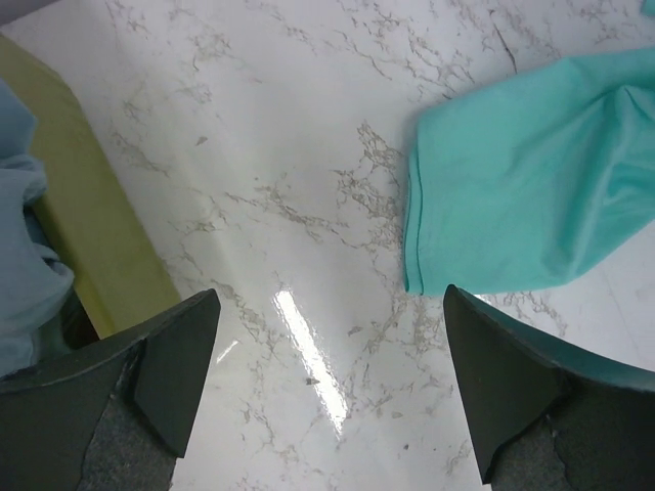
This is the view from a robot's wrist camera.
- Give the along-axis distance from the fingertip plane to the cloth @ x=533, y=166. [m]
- Roughly 0.209 m.
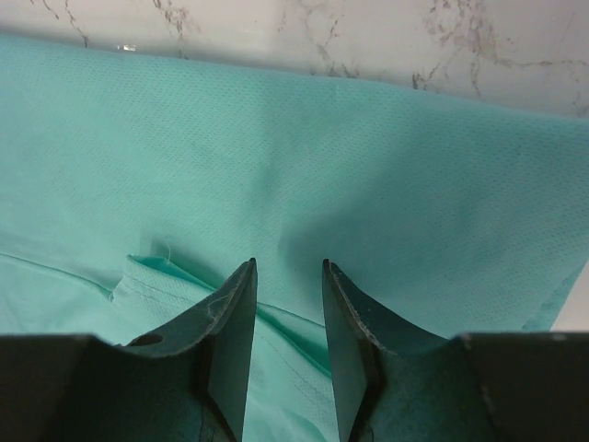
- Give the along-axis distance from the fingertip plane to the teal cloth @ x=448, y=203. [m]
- Roughly 0.011 m.
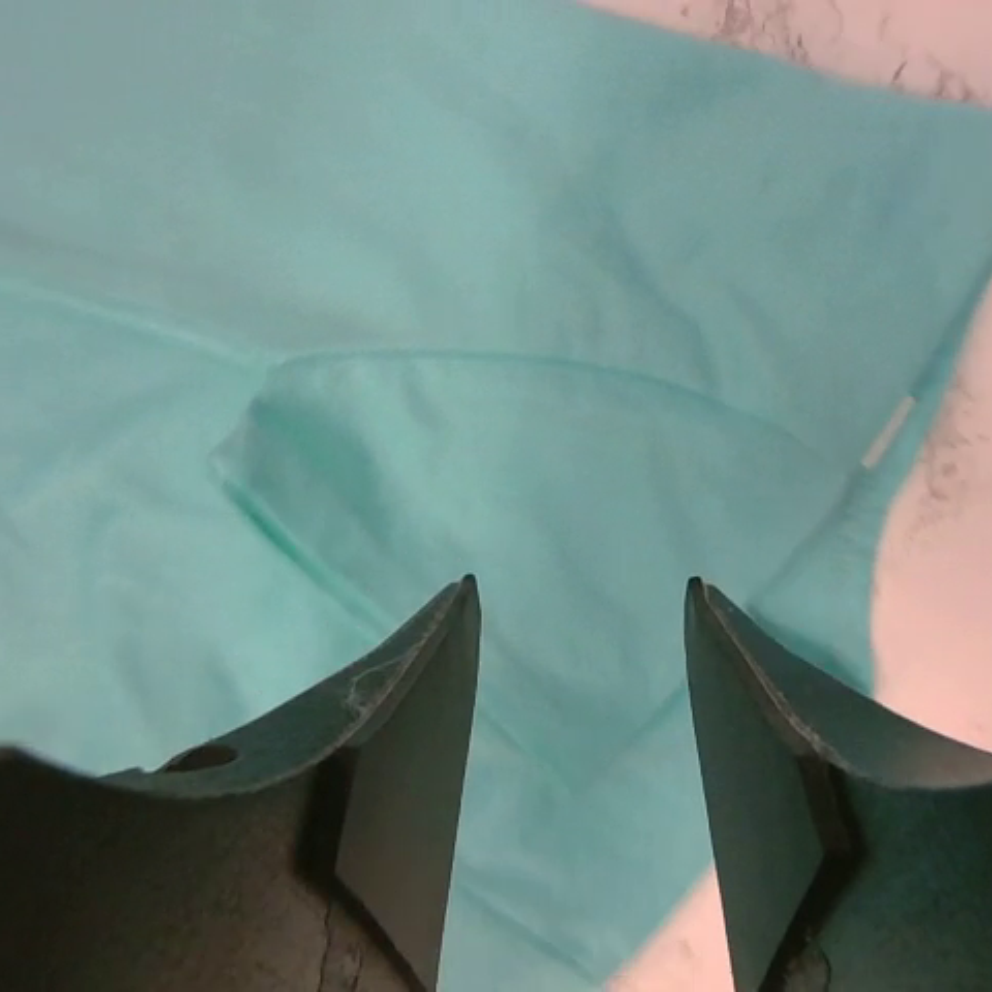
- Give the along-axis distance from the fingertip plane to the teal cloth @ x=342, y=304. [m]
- Roughly 0.144 m.
